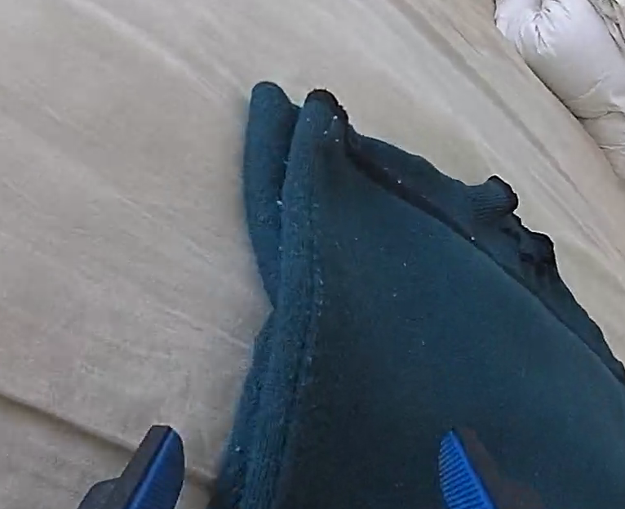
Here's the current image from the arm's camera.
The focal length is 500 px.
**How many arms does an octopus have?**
An octopus has eight arms.

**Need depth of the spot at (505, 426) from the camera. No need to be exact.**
About 221 millimetres

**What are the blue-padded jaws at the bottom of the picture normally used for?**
They are used for gripping and picking things up.

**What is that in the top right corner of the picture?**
Puffy white bedding

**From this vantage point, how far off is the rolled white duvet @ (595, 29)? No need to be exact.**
About 1045 millimetres

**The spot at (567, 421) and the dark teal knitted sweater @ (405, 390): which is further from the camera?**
The spot at (567, 421)

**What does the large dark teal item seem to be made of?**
It seems to be made of a soft, slightly linty fabric.

